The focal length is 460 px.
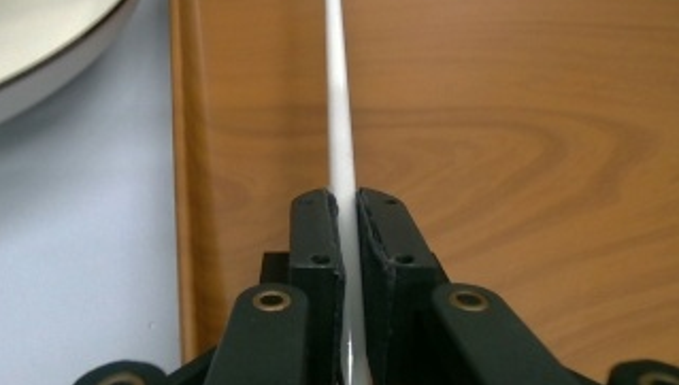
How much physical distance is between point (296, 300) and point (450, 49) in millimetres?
135

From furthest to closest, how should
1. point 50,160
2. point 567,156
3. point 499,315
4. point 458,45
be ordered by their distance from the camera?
1. point 458,45
2. point 567,156
3. point 50,160
4. point 499,315

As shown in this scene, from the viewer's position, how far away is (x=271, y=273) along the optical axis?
0.282 feet

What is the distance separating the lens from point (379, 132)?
0.14 m

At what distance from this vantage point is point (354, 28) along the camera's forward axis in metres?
0.17

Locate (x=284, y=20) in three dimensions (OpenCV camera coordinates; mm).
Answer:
(-20, -63, 168)

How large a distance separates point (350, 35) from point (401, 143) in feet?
0.17

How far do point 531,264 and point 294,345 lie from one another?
0.292ft

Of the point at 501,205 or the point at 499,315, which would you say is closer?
the point at 499,315

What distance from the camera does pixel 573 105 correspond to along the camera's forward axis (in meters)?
0.17

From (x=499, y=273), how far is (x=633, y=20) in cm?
15.2

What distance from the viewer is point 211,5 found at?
166mm

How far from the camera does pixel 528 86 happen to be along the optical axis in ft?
0.56

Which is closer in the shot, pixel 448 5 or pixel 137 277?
pixel 137 277

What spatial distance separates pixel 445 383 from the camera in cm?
6.8

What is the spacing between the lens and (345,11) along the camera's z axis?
178mm

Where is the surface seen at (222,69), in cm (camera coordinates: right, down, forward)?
(-3.8, -4.0, 14.8)

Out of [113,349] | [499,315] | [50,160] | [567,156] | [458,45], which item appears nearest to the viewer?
[499,315]

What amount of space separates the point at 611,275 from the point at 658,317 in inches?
0.56

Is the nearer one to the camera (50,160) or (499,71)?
(50,160)

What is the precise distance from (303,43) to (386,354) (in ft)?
0.39

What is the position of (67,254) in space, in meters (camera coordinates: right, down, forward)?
(-0.067, 0.015, 0.107)

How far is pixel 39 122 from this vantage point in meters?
0.13
